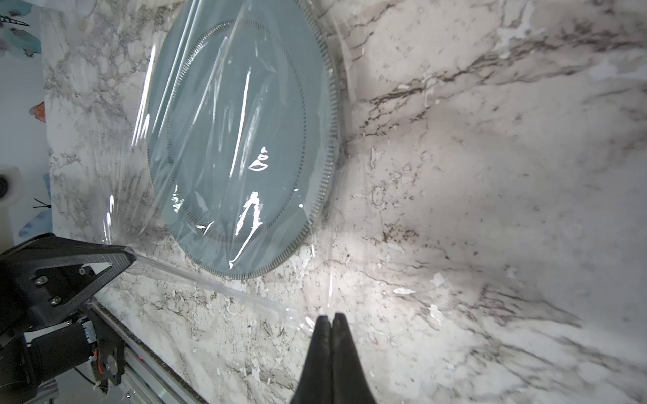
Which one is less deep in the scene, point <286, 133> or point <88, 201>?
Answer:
point <286, 133>
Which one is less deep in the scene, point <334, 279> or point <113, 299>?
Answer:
point <334, 279>
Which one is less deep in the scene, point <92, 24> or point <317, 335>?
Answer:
point <317, 335>
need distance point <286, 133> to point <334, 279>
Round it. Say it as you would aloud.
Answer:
four inches
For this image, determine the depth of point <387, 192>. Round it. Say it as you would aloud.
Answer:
six inches
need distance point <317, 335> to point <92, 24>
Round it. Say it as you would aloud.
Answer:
twenty inches
